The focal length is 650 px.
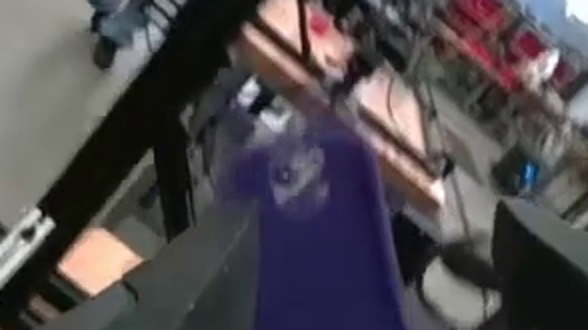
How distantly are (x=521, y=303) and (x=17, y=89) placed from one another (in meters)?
2.43

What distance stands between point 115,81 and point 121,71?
0.12 m

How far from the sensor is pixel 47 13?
286.8 cm

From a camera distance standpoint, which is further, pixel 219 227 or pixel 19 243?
pixel 19 243

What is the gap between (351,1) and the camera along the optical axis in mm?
2119

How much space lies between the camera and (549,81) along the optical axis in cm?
363.2

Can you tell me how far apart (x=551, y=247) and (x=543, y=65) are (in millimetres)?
3843

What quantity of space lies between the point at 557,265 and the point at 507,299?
0.02 meters

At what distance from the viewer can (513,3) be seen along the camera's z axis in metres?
3.57

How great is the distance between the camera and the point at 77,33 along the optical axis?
2923mm

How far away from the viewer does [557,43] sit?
3520 mm

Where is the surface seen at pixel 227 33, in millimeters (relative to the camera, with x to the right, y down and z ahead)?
(-45, -90, 439)

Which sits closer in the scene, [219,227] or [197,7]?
[219,227]

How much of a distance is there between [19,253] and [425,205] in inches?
52.16

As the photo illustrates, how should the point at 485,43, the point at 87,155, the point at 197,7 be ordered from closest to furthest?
the point at 197,7
the point at 87,155
the point at 485,43

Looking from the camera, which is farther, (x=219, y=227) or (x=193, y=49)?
(x=193, y=49)

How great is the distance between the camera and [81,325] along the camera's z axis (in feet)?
0.21

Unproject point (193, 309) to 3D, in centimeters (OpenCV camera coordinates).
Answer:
(-1.1, 1.6, 7.3)

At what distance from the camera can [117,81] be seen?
2818mm

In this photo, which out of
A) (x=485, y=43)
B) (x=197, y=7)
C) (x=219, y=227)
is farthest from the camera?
(x=485, y=43)

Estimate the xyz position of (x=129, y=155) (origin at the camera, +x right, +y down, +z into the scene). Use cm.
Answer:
(-11.9, -0.8, 47.6)

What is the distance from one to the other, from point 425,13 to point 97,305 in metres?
2.05

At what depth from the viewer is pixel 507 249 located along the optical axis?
10.1cm
